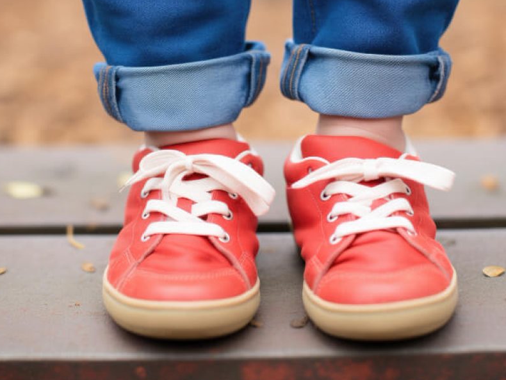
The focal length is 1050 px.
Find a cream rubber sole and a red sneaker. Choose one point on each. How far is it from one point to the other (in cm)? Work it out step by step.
Cream rubber sole: at (180, 314), depth ≈ 42.3 cm
Red sneaker: at (369, 238), depth ≈ 44.9 cm
Gap across the image ≈ 8.4 cm
Depth gap = 44.9 - 42.3 = 2.6 cm
Straight-line distance = √(gap across the image² + depth gap²) = √(8.4² + 2.6²) = 8.8 cm
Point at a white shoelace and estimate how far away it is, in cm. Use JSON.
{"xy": [374, 193], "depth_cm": 46.7}
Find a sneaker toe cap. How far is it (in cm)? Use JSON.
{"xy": [382, 285], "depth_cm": 42.5}
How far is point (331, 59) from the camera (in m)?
0.486
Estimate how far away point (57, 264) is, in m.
0.511
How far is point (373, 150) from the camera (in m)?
0.484
